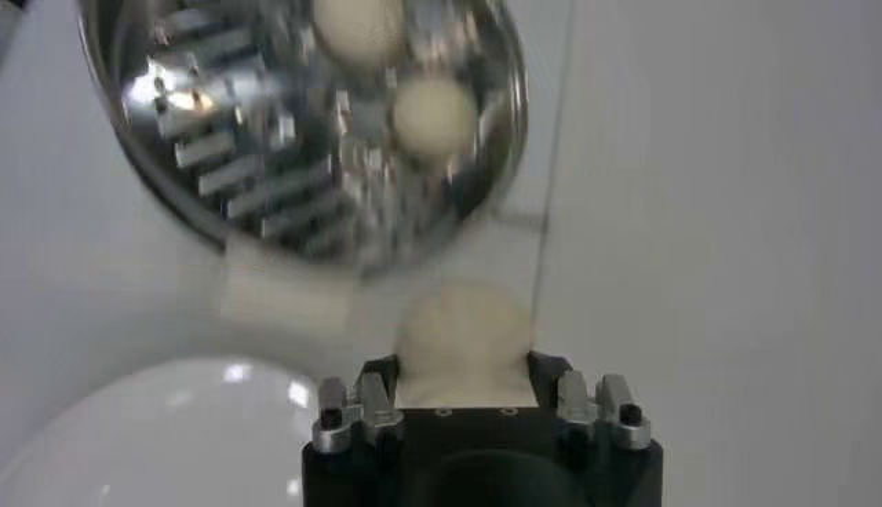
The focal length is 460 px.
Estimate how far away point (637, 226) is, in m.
0.697
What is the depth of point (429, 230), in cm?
37.8
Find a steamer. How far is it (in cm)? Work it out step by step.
Position in the image: (290, 126)
Edge pixels: (119, 139), (527, 139)
Size in the image = 527 − 119 = 408 px
True size ≈ 28.7 cm
Distance from the camera = focal length × true size ÷ size in the image = 460 × 28.7 ÷ 408 = 32.4 cm
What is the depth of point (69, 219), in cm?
40.0
